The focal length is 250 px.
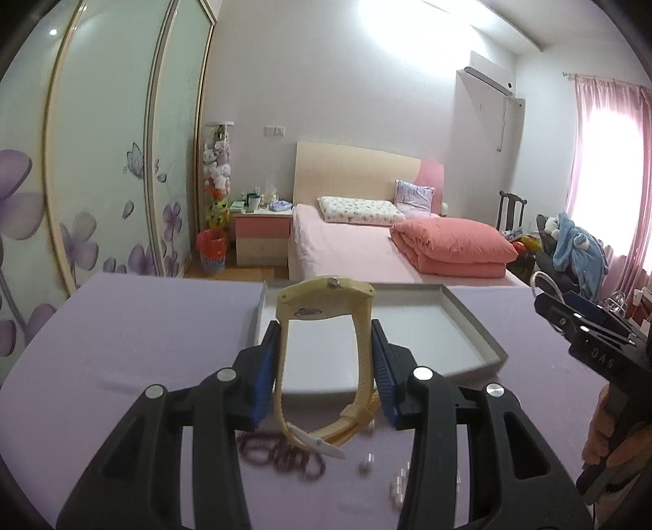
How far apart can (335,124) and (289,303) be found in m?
2.214

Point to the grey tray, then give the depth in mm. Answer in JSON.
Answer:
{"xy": [481, 338], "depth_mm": 316}

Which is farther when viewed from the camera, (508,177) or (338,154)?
(508,177)

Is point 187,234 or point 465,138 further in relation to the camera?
point 465,138

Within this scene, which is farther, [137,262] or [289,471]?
[137,262]

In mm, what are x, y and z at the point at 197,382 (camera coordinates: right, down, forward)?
(-142, 129, 230)

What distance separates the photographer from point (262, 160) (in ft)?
6.481

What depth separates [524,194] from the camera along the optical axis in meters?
2.172

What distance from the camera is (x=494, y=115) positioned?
2.041 m

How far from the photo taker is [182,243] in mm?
1733

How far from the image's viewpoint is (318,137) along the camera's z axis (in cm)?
196.5

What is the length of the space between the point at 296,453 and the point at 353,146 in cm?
224.0

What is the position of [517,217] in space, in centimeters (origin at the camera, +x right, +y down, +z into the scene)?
(217.3, -55.4, 218.5)

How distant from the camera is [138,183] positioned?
1013 mm

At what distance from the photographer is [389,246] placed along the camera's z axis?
1.544 m

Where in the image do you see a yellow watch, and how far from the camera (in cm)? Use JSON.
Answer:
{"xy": [326, 314], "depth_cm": 12.1}

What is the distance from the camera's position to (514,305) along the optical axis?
44.6 centimetres

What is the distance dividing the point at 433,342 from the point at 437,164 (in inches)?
92.83

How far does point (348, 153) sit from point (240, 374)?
2202 mm
